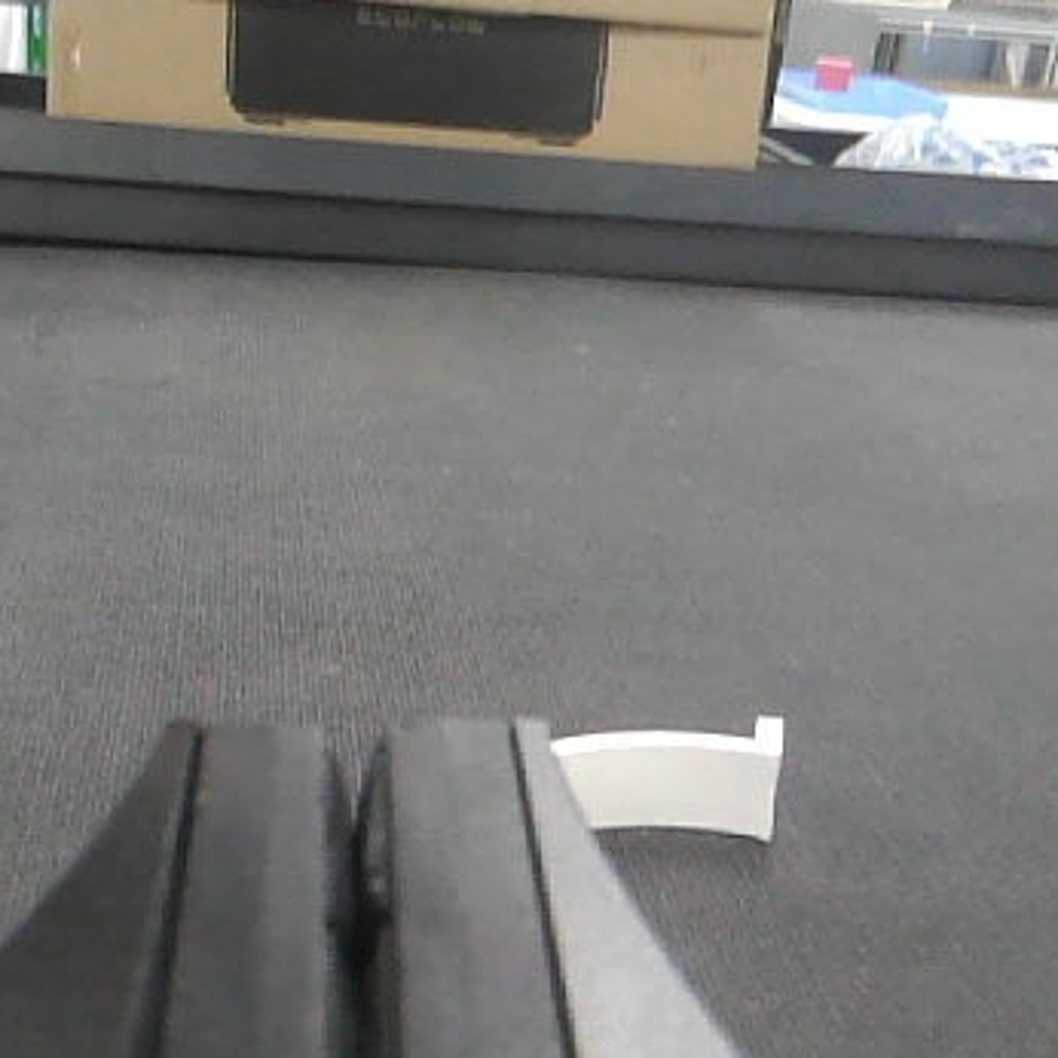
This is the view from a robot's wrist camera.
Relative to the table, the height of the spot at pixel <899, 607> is 0 mm.
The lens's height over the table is 240 mm.
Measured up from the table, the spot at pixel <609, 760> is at 20 mm.
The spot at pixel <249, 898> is 183 mm above the table.
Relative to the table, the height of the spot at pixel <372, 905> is 183 mm.
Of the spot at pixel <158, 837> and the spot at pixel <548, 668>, the spot at pixel <158, 837> is higher.
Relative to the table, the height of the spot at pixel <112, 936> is 182 mm.
